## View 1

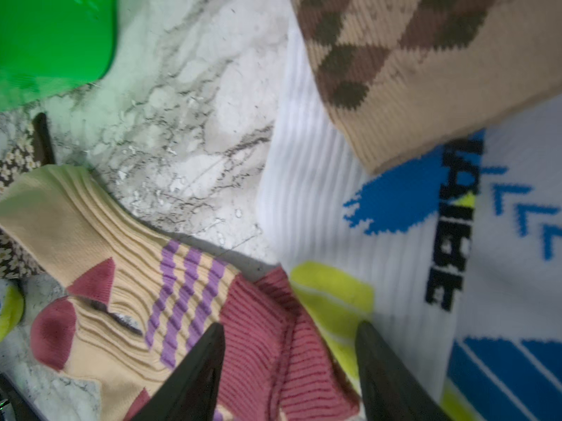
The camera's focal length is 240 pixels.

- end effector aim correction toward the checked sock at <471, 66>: right 2.4 inches; up 3.6 inches
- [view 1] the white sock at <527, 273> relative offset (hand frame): right 3.0 inches; up 1.4 inches; back 0.1 inches
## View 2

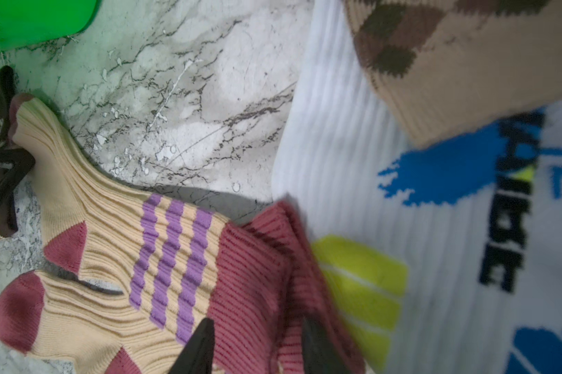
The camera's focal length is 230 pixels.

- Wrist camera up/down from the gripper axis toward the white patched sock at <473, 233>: up
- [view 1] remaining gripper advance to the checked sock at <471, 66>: 1.1 inches
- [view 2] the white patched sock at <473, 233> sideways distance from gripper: right 2.8 inches
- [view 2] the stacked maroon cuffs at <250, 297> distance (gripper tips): 0.8 inches
